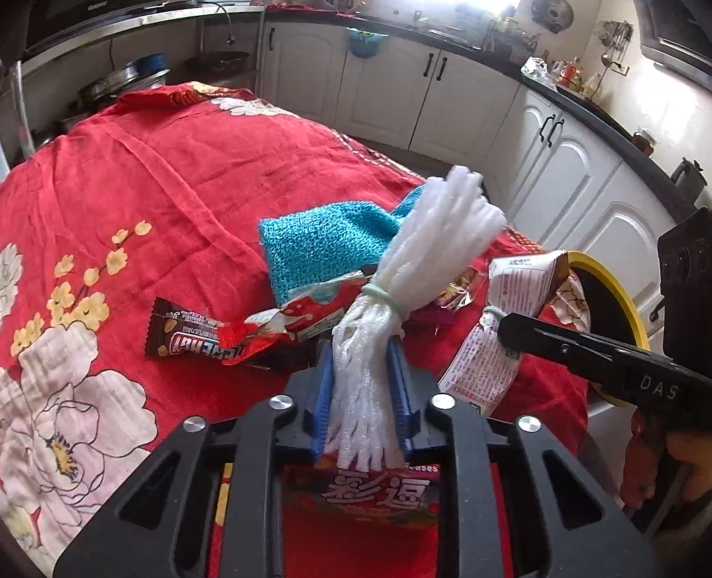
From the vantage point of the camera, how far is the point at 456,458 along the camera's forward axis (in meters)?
0.06

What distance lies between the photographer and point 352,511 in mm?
87

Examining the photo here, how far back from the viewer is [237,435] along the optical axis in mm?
68

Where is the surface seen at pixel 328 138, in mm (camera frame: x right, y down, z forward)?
(-31, -167, 286)

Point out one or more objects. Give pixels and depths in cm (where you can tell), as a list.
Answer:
- desk [140, 182]: 19.2 cm
- yellow-rimmed bin [610, 288]
- blue cloth [329, 253]: 15.1 cm

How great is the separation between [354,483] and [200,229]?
179mm

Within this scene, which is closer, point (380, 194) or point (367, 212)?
point (367, 212)

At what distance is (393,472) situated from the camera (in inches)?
3.85

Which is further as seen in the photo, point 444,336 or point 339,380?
point 444,336

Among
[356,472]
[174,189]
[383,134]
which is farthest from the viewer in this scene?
[383,134]

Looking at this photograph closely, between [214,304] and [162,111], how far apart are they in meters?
0.36

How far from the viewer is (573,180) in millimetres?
627

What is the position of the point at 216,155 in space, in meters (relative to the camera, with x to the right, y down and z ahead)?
(-0.134, -0.127, 0.227)

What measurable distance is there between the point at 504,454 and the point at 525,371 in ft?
0.40

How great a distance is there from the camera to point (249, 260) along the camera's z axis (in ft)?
0.56

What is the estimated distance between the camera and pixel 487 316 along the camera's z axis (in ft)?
0.48

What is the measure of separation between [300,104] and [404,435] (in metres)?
1.54

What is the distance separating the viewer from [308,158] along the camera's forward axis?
0.25 m
